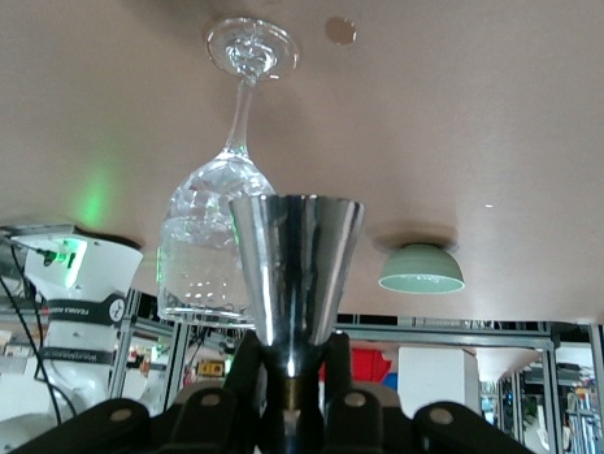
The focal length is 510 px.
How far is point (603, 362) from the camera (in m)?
1.251
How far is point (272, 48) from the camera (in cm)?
36.5
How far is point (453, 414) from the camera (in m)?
0.110
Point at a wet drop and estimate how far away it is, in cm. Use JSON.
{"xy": [340, 29], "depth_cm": 34.4}
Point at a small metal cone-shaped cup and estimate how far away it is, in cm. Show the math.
Position in the image: (298, 240)
Edges: (297, 195), (297, 376)
Apparent span = 376 - 195 = 181 px
Real span ~ 4.9 cm
Distance from the camera = focal length * real span / apparent span = 510 * 4.9 / 181 = 13.8 cm
